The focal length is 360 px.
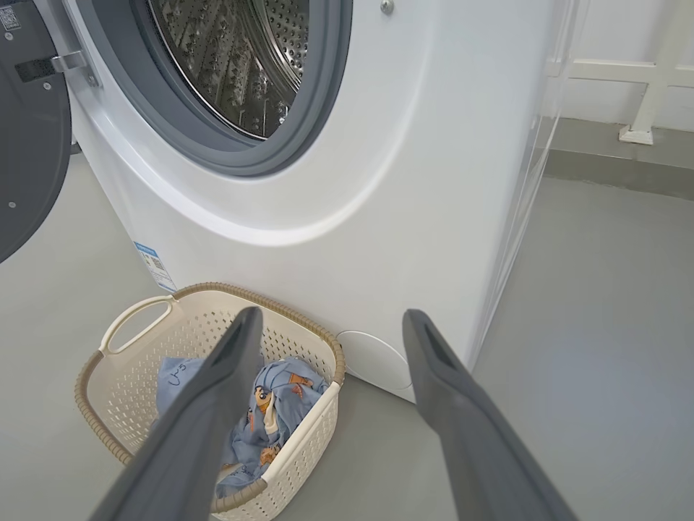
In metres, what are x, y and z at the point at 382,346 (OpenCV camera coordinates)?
(0.039, 0.097, 0.408)

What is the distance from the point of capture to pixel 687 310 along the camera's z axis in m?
0.57

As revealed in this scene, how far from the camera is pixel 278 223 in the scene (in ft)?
1.28

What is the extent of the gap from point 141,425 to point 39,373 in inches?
10.90

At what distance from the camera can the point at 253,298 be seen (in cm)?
46.0

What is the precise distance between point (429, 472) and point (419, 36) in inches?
16.68

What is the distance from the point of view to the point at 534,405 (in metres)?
0.47

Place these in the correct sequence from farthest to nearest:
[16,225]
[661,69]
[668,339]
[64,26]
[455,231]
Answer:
[661,69] > [668,339] > [16,225] > [64,26] > [455,231]

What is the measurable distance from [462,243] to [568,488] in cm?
31.9

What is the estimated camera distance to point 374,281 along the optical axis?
13.73 inches

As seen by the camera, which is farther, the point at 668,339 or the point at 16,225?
the point at 668,339

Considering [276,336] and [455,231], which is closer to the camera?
[455,231]

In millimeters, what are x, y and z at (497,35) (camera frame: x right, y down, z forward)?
(77, -115, 187)

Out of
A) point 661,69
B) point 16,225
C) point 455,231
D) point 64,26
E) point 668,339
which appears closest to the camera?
point 455,231

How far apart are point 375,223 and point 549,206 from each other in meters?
0.67

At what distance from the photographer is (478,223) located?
0.26 meters

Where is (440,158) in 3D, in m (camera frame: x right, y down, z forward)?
(0.061, -0.067, 0.241)

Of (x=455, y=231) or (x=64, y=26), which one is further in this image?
(x=64, y=26)

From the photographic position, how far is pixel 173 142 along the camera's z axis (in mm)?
395

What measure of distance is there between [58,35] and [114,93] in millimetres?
76

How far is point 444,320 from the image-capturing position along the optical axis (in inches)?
13.08

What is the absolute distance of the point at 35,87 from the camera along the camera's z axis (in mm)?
359

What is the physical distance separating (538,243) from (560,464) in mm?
428
